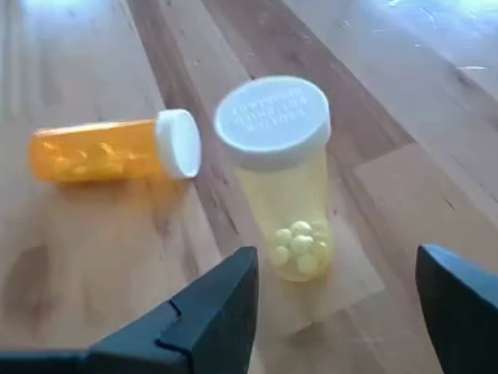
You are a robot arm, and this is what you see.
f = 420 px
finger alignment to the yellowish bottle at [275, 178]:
Left: 1.7 cm, up: 2.5 cm
